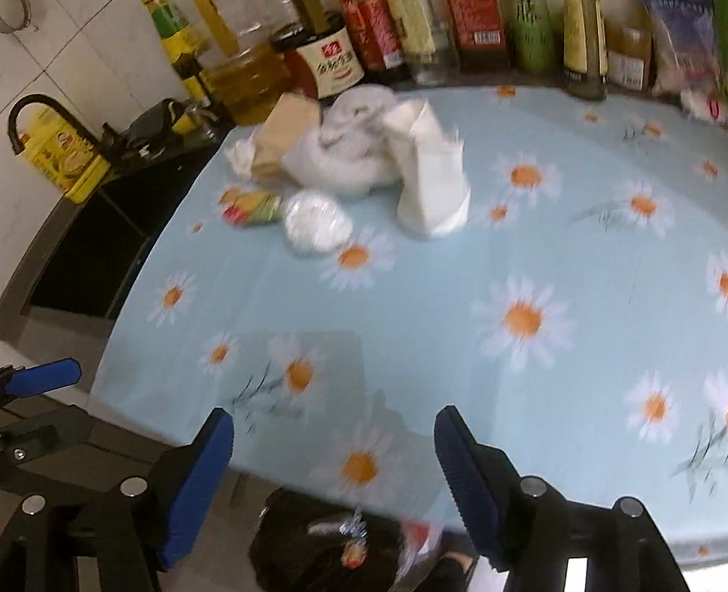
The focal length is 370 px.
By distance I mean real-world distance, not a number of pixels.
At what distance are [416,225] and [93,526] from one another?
0.26 metres

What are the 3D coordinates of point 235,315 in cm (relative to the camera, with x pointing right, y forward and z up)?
(-10.4, 28.7, -1.5)

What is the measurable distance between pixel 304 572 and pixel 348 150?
643mm

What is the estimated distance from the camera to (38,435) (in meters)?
0.10

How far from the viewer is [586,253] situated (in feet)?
0.74

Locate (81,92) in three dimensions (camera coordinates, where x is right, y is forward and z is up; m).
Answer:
(-0.612, 0.547, 0.480)

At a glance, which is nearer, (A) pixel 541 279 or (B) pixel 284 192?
(A) pixel 541 279

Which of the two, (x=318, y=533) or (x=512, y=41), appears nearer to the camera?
(x=512, y=41)

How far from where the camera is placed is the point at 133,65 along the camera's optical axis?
0.50 m

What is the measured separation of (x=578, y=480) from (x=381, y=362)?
140mm

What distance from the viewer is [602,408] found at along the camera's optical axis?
17.1 cm

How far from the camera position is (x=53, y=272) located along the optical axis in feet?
1.79

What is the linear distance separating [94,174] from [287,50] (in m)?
0.55

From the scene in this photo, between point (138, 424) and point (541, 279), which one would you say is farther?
point (138, 424)

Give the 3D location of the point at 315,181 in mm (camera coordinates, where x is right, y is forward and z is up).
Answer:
(-37, 284, 92)

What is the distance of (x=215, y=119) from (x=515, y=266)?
504 millimetres

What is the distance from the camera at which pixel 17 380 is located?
0.507 feet

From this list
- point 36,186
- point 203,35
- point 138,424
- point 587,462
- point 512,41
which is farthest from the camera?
point 36,186

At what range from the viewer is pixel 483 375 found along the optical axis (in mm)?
205

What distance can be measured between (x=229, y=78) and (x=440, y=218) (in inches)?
14.87

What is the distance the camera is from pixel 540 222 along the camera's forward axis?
250 mm

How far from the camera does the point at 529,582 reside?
0.05 m

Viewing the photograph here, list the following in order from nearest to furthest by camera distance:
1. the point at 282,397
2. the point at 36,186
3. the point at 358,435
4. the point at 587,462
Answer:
1. the point at 587,462
2. the point at 358,435
3. the point at 282,397
4. the point at 36,186
